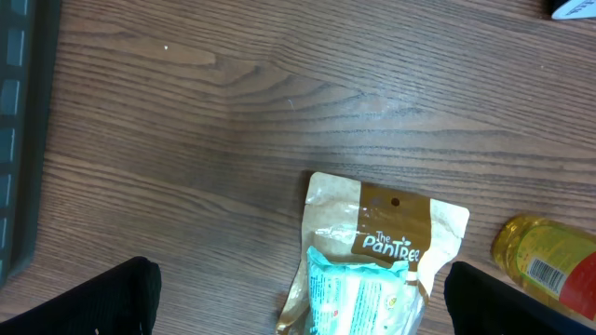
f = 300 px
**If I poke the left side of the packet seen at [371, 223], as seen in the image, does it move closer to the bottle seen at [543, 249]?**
Yes.

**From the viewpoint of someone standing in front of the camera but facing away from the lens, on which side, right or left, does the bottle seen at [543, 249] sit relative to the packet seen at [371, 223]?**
Right.

